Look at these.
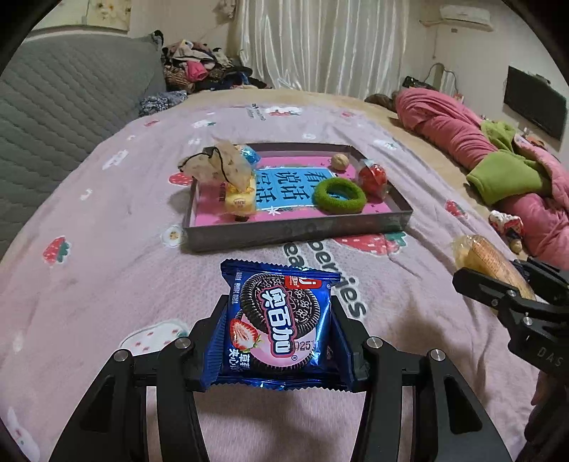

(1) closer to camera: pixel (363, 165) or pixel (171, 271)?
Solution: pixel (171, 271)
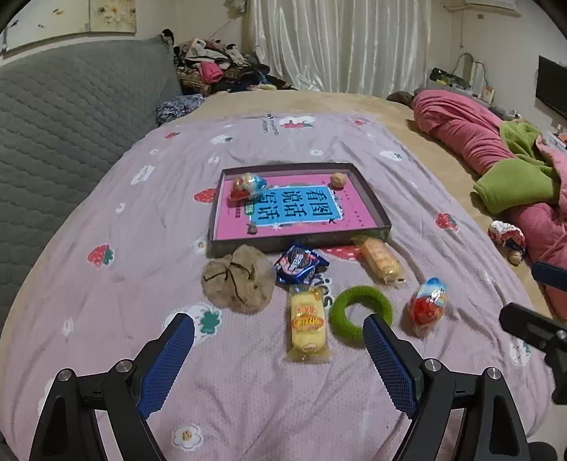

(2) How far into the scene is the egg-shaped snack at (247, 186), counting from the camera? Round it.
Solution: about 45 cm
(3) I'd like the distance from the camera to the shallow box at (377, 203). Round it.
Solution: about 44 cm
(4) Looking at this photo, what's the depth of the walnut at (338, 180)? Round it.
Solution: about 49 cm
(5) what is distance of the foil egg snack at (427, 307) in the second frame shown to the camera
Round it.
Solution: about 24 cm
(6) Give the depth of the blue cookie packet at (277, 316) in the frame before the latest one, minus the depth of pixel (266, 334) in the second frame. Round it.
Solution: -17 cm
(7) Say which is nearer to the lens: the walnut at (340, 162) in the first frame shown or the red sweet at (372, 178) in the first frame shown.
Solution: the red sweet
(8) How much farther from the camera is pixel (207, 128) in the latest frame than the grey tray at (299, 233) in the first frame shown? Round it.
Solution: 55 cm
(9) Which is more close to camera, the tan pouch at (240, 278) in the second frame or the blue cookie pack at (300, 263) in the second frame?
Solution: the tan pouch
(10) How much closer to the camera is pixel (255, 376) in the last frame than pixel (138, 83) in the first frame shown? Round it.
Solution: 54 cm
